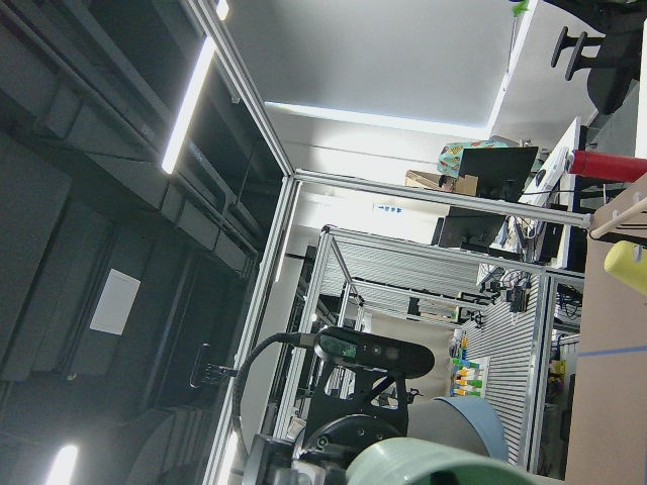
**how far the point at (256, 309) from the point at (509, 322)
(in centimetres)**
Roughly 147.3 cm in a straight line.

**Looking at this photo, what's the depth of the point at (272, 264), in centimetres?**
I'd say 149.1 cm.

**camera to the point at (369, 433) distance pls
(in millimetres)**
Estimated at 307 mm.

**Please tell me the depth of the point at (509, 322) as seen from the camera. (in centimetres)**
Maybe 235.7 cm.

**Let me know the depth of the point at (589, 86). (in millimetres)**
2896 mm from the camera.

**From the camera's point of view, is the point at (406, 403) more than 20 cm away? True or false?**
True.

